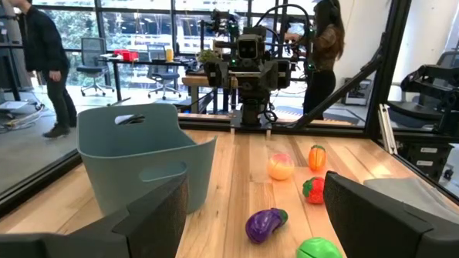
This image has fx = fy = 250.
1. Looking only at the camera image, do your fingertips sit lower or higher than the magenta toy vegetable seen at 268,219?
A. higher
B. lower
A. higher
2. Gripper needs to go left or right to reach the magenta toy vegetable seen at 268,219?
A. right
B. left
A. right
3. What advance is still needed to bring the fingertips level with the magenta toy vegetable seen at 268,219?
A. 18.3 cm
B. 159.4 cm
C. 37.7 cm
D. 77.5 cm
A. 18.3 cm
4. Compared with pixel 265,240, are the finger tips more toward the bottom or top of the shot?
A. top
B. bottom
A. top
